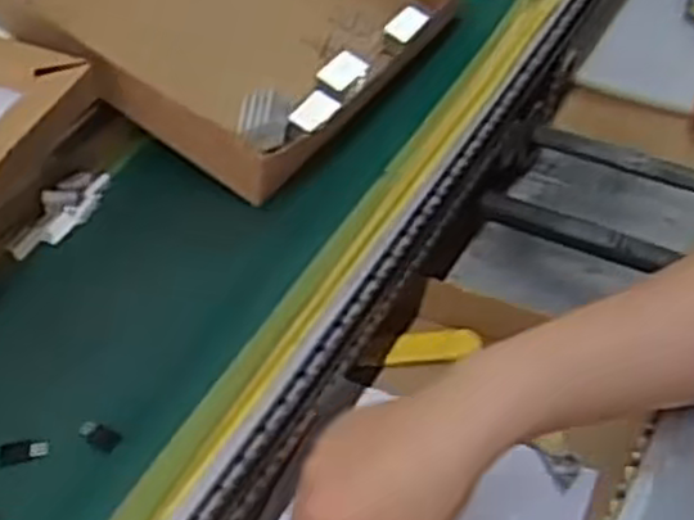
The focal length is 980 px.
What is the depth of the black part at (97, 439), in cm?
46.6
